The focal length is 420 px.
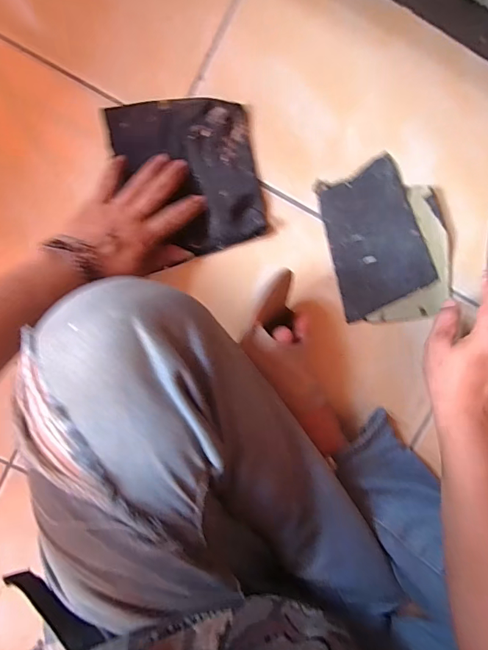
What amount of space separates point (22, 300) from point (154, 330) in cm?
13.7

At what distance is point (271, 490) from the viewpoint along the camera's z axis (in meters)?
0.322

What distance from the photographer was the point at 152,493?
0.254 metres

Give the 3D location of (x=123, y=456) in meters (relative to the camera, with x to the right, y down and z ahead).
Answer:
(-0.070, 0.077, 0.246)

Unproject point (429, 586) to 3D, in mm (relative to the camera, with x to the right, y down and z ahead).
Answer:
(174, 246, 395)

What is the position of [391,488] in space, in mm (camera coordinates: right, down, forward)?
(150, 166, 427)

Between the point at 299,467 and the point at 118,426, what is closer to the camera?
the point at 118,426

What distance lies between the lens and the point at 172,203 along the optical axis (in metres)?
0.410

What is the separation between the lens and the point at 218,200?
1.394 ft

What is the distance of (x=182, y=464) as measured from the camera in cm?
25.5

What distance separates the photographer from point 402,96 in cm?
43.8

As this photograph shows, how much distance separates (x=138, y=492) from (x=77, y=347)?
0.308ft

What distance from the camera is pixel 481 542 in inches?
13.67

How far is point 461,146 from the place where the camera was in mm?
452

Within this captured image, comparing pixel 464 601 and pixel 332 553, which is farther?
pixel 332 553

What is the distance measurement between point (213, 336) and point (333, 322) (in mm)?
217

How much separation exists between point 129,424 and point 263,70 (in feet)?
1.239

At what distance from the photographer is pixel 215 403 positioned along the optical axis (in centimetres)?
26.3

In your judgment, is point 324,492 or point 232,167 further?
point 232,167

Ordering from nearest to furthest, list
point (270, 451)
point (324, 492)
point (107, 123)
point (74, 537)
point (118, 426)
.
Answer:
point (118, 426)
point (74, 537)
point (270, 451)
point (324, 492)
point (107, 123)

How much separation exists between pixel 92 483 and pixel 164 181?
11.16 inches

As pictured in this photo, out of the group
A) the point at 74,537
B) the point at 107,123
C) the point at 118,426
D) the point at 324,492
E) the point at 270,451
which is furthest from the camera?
the point at 107,123

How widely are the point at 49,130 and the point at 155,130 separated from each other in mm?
105
